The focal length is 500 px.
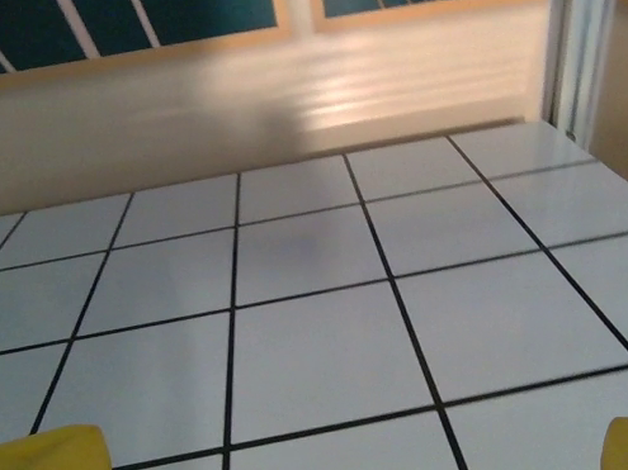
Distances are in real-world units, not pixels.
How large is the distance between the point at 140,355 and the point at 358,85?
1.061ft

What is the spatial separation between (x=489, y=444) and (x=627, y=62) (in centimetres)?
37.0

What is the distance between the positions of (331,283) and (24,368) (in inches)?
7.36

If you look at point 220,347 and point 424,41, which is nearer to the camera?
point 220,347

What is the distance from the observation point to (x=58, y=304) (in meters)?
0.342

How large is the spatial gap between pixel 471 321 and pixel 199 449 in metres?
0.154

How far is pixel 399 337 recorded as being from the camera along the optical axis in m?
0.268

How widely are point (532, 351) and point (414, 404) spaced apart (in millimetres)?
68

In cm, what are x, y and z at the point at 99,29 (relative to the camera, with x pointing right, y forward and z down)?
(-18.2, 44.5, -17.5)

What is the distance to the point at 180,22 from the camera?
0.448 metres

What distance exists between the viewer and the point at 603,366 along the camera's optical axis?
0.230 metres

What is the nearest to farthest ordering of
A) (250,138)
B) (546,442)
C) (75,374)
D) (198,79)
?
(546,442)
(75,374)
(198,79)
(250,138)

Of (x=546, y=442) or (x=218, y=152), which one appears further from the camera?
(x=218, y=152)

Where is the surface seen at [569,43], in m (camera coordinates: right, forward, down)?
(0.236, 0.460, -0.177)

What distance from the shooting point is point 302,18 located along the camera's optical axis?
1.495 feet

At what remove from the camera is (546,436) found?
20.4cm

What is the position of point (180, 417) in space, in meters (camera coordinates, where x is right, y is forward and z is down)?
(-0.066, 0.245, 0.090)

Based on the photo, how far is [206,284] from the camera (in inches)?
13.23

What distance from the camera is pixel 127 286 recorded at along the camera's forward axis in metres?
0.349

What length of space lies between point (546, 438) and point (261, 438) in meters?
0.126

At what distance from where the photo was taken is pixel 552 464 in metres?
0.193

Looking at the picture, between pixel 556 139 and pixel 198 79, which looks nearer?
pixel 556 139

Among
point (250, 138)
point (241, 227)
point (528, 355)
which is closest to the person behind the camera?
point (528, 355)
